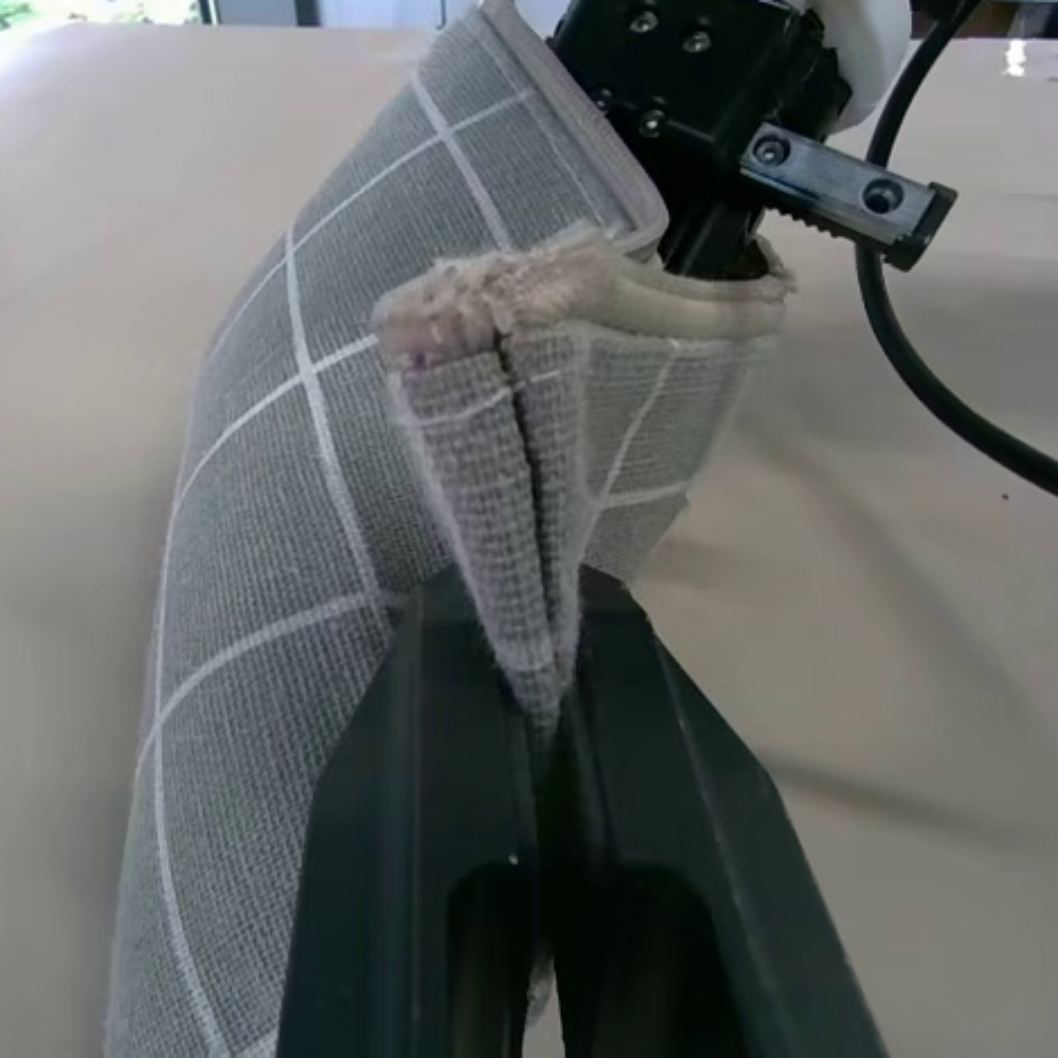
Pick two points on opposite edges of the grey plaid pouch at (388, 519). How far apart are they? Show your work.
Physical span ~ 12.6 cm
Edge pixels: (113, 972), (618, 142)
Span in the image = sqrt((618 - 113)**2 + (972 - 142)**2) = 972 px
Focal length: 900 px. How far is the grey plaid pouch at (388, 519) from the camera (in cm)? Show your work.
Depth = focal length * physical span / span in the image = 900 * 12.6 / 972 = 11.7 cm
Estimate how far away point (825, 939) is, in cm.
5.6
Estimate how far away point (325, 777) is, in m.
0.063
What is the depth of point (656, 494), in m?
0.124
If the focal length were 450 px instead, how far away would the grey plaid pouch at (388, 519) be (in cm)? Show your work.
Depth = focal length * physical span / span in the image = 450 * 12.6 / 972 = 5.8 cm
